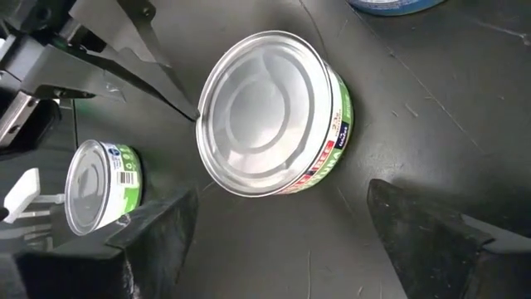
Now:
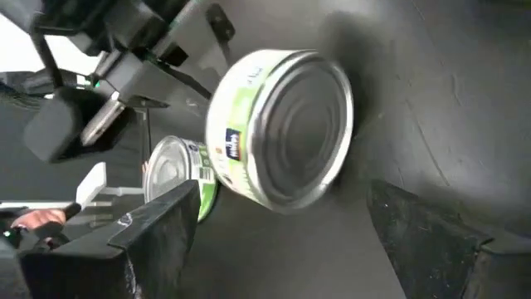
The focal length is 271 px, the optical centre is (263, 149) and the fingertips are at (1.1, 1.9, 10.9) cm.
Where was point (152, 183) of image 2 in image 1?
[73, 190]
